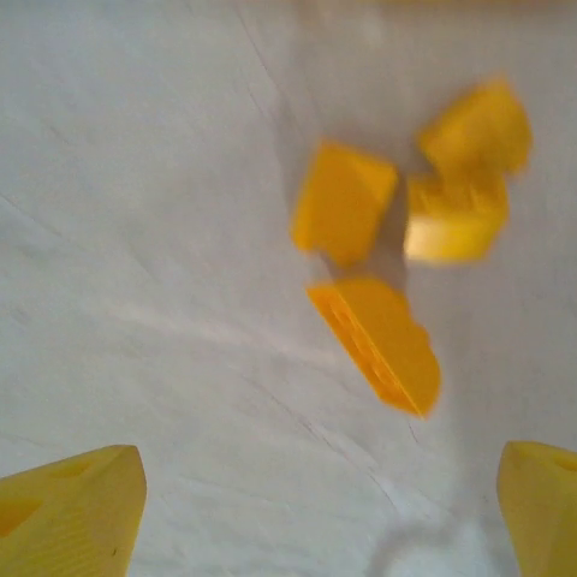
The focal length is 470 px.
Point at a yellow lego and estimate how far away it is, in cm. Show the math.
Position in the image: (367, 315)
Edge pixels: (345, 281), (432, 406)
Size in pixels = sqrt((432 - 345)**2 + (406 - 281)**2) = 152 px
True size ~ 6.0 cm
Distance = focal length * true size / size in pixels = 470 * 6.0 / 152 = 18.6 cm
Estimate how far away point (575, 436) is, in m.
0.22
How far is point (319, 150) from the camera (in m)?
0.17
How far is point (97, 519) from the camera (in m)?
0.08
